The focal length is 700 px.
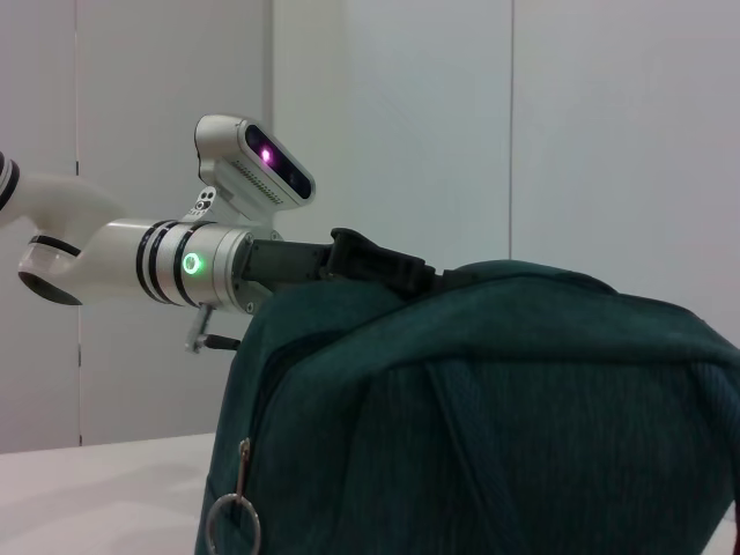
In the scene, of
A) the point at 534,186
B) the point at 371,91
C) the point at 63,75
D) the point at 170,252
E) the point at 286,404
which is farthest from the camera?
the point at 63,75

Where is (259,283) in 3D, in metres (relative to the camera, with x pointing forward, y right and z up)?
(0.425, -0.072, -0.002)

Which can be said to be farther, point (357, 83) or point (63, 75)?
point (63, 75)

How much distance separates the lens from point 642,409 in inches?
11.02

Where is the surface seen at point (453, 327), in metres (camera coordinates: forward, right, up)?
(0.290, 0.032, -0.020)

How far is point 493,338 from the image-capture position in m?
0.284

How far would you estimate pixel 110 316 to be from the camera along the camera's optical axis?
1370 millimetres

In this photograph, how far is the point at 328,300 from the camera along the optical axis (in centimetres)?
33.4

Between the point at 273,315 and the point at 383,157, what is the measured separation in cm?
73.3

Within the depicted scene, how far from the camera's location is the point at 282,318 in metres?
0.322

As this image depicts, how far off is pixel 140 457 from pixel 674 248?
0.581 metres

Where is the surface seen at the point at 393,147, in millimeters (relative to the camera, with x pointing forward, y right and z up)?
(1006, 23, 191)

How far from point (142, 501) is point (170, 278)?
0.305m

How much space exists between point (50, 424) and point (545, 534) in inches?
50.69

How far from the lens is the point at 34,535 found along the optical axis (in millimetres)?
566

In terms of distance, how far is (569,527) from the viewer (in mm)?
269

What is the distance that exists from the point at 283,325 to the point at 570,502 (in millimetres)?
142

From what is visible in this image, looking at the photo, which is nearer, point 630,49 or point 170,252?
point 170,252

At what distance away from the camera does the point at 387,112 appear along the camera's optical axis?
1013mm

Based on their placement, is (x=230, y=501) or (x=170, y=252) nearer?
(x=230, y=501)

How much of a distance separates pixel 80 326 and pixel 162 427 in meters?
0.257

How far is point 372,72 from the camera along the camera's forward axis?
1041mm

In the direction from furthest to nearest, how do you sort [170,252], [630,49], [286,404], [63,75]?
[63,75], [630,49], [170,252], [286,404]
